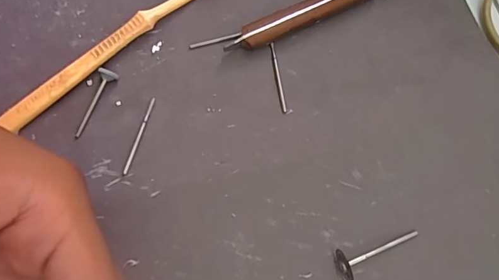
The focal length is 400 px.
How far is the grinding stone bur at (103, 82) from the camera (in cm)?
22.1
